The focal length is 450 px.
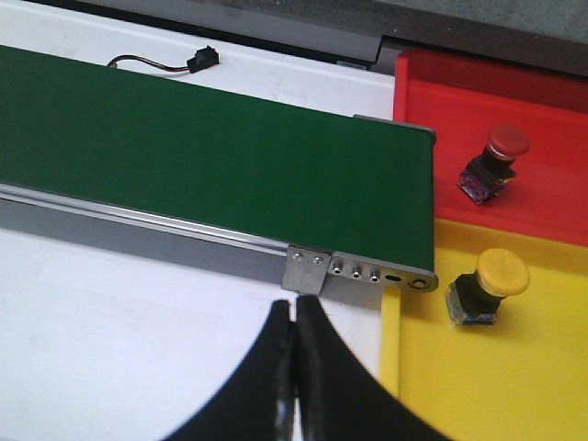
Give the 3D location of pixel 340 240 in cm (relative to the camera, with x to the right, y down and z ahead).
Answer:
(3.7, 2.3, 34.0)

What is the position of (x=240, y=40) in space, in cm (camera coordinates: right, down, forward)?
(-6.6, -21.9, 58.9)

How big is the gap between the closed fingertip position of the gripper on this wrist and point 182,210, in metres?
0.241

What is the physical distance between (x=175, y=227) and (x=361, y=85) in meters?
0.325

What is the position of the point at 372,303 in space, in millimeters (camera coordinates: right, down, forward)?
(70, 81, 389)

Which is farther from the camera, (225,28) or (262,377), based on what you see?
(225,28)

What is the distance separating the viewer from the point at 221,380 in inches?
13.38

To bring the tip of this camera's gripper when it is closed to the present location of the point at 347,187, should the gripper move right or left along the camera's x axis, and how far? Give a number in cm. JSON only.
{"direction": "right", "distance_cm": 4.3}

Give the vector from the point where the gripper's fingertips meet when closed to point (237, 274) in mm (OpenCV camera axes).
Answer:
(-50, 24, 276)

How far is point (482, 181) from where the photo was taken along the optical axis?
0.441 m

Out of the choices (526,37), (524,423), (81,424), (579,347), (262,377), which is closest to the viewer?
(262,377)

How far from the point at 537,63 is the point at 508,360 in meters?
0.343

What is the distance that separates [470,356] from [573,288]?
13.0 centimetres

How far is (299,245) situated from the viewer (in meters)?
0.335

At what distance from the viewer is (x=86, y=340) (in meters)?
0.347

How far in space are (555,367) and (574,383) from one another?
0.017m

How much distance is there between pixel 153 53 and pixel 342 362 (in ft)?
1.798

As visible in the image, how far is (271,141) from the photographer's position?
1.285 ft

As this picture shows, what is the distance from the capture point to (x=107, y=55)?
1.779 feet

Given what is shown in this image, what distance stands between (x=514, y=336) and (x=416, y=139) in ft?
0.614

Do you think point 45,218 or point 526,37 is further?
point 526,37

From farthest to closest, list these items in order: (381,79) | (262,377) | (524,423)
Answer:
(381,79) → (524,423) → (262,377)

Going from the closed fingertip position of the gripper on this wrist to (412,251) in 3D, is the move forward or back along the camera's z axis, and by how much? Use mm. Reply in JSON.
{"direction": "forward", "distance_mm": 224}

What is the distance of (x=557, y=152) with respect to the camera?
0.519 meters

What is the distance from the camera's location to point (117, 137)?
14.80 inches

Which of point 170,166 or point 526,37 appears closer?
point 170,166

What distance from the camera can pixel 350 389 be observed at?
0.073 metres
